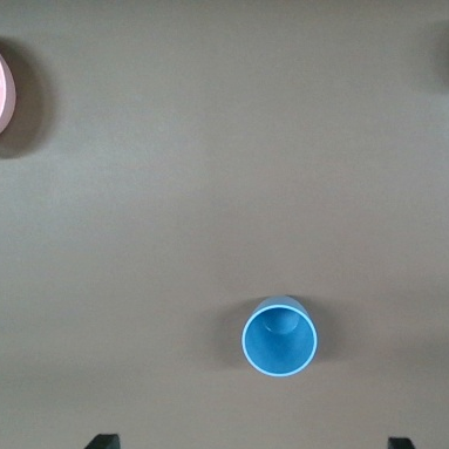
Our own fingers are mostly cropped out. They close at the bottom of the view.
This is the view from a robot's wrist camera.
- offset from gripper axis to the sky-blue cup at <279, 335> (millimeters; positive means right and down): +4, +56
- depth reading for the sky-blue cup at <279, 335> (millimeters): 581
